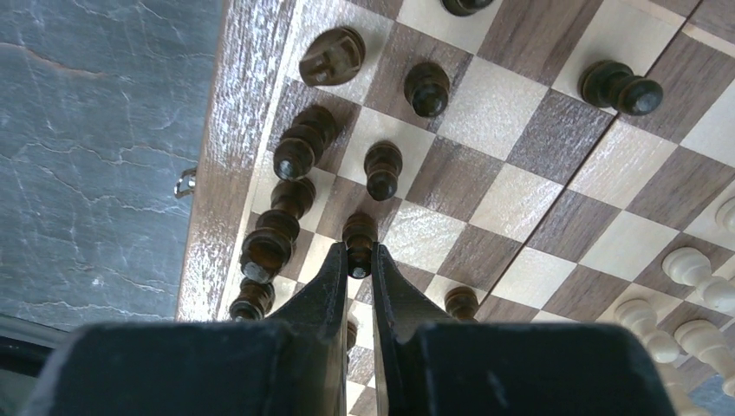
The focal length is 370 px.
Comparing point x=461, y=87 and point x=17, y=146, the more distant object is point x=17, y=146.
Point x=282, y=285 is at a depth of 18.4 centimeters.
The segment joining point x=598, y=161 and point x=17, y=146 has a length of 26.4 centimeters.
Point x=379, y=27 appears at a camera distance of 12.5 centimeters.
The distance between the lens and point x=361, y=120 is 14.1 centimeters.
